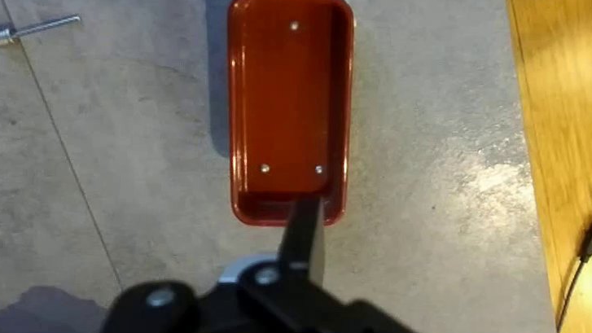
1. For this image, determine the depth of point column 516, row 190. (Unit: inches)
11.6 in
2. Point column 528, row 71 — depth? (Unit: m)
1.017 m
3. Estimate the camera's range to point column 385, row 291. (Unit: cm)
31.9 cm
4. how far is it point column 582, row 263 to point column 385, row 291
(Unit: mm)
959 mm
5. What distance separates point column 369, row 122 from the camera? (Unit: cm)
28.9 cm
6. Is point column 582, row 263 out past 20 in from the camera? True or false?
True
